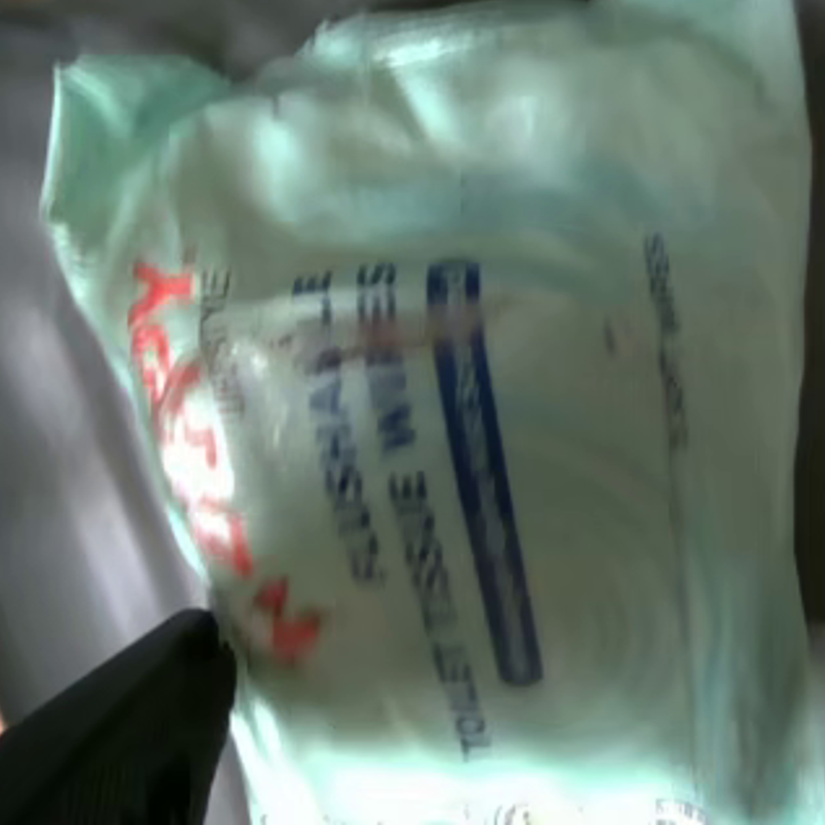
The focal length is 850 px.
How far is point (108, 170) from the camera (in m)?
0.079
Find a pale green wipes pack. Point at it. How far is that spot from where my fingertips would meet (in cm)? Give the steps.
Where the fingertips would meet: pixel (496, 657), depth ~ 9.5 cm
Pale green wipes pack: pixel (430, 251), depth ~ 7.1 cm
Forward = object depth - fingertip depth = 7.1 - 9.5 = -2.4 cm
Right of the fingertips ~ -0.5 cm
Down from the fingertips ~ -4.3 cm
Distance = sqrt(forward**2 + right**2 + down**2) = sqrt((-2.4)**2 + (-0.5)**2 + (-4.3)**2) = 4.9 cm
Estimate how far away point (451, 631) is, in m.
0.081
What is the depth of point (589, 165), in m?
0.070
